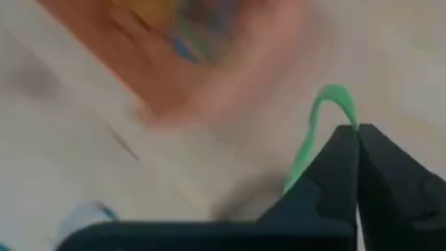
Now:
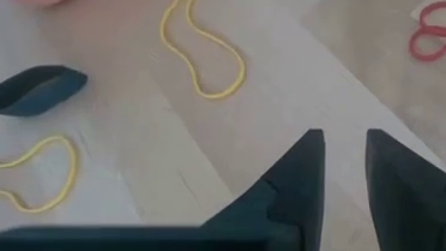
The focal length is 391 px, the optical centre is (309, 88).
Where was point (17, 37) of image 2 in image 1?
[180, 147]
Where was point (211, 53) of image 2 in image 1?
[418, 148]
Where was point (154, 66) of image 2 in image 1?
hidden
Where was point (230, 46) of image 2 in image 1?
[436, 139]
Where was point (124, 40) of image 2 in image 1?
[316, 141]
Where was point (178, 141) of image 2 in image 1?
hidden
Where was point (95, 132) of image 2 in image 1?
hidden
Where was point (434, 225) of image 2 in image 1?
on the gripper
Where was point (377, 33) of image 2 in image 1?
out of view
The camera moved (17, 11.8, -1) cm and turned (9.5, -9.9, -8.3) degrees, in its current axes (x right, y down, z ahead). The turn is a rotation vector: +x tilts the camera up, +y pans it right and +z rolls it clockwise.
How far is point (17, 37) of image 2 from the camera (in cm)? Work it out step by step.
Same point in image 1: (180, 147)
Lens distortion: small
Without the rotation = (180, 147) rotated by (-9.5, 9.9, 8.3) degrees = (237, 197)
Parallax in x = 237 - 17 = 220 px
Pixels from centre = 237 - 309 = -72 px
Depth = (focal length · move right - pixels from centre · move ahead) / parallax = (391 · 17 - (-72) · (-1)) / 220 = (6647 - 72) / 220 = 6575 / 220 = 29.9 cm
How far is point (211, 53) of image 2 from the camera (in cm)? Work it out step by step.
Same point in image 1: (418, 148)
Lens distortion: small
Without the rotation = (418, 148) rotated by (-9.5, 9.9, 8.3) degrees = (486, 246)
Parallax in x = 486 - 211 = 275 px
Pixels from centre = 486 - 309 = 177 px
Depth = (focal length · move right - pixels from centre · move ahead) / parallax = (391 · 17 - 177 · (-1)) / 275 = (6647 - (-177)) / 275 = 6824 / 275 = 24.8 cm
